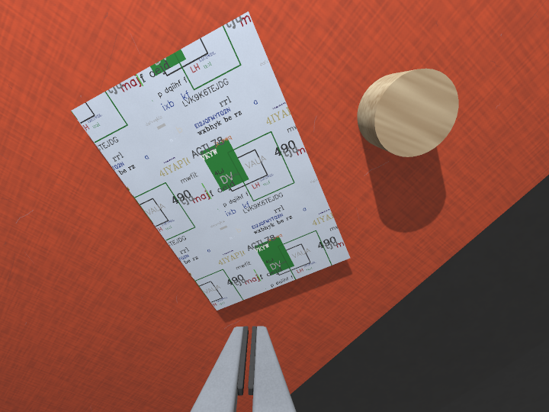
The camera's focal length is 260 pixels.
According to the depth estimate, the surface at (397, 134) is 151 millimetres from the camera.
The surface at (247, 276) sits 211 millimetres from the camera.
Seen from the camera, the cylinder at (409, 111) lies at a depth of 146 millimetres.
